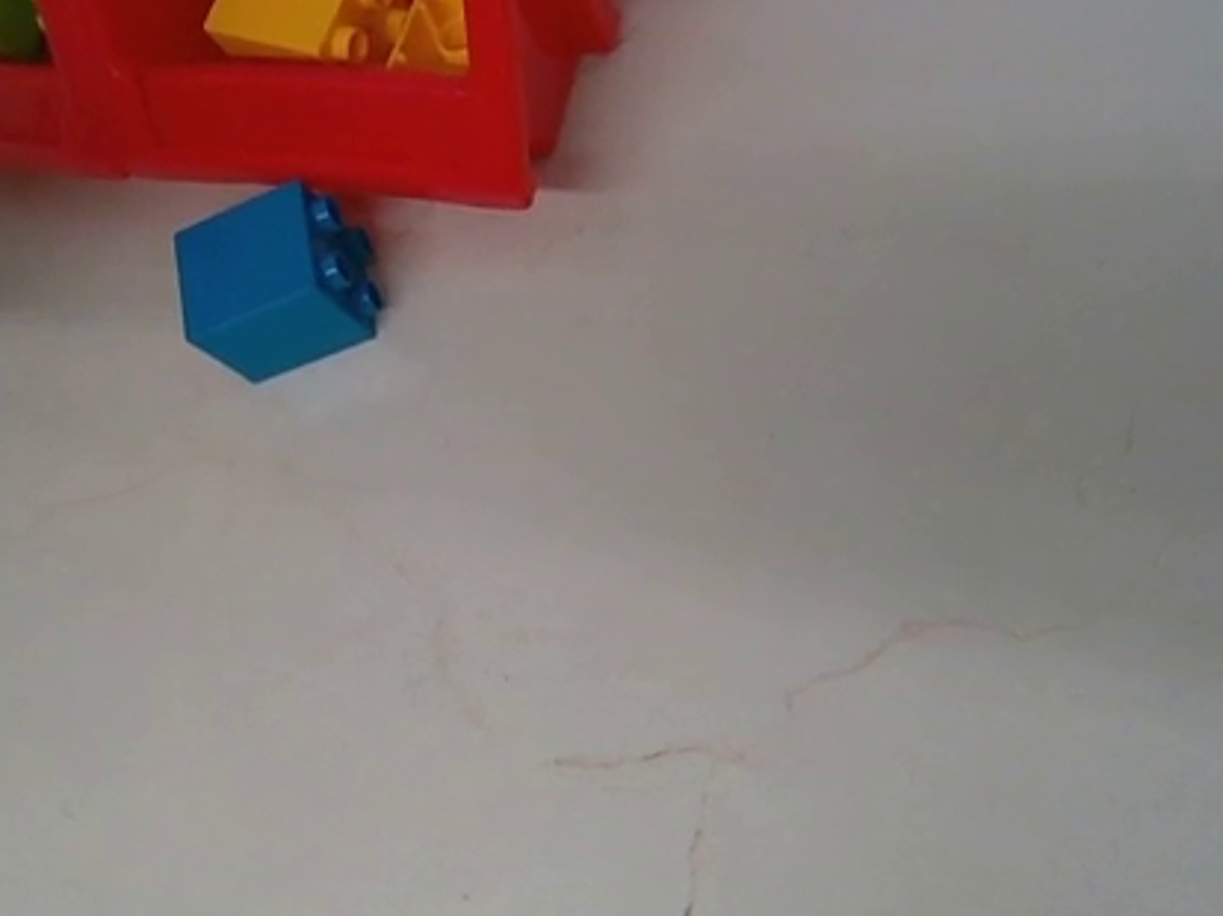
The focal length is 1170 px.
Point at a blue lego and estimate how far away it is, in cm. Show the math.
Location: (282, 296)
Opposite edges: (185, 317), (370, 245)
Span in pixels = sqrt((370 - 185)^2 + (317 - 245)^2) = 199 px
Actual span: about 5.1 cm
Depth = focal length * actual span / span in pixels = 1170 * 5.1 / 199 = 30.0 cm
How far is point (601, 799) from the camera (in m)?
0.260
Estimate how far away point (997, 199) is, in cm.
25.0
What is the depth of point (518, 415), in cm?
28.5
